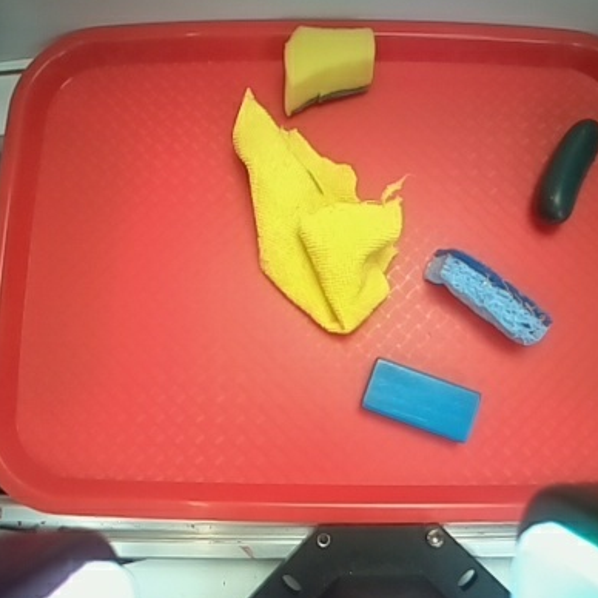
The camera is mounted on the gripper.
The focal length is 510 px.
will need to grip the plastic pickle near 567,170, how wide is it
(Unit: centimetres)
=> 2.5 centimetres.
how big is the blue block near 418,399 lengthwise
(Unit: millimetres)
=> 60 millimetres.
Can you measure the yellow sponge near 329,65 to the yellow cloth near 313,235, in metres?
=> 0.110 metres.
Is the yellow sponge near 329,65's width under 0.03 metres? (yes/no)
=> No.
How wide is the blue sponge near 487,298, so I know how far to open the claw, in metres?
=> 0.023 metres.
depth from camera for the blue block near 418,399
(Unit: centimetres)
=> 27.6 centimetres.
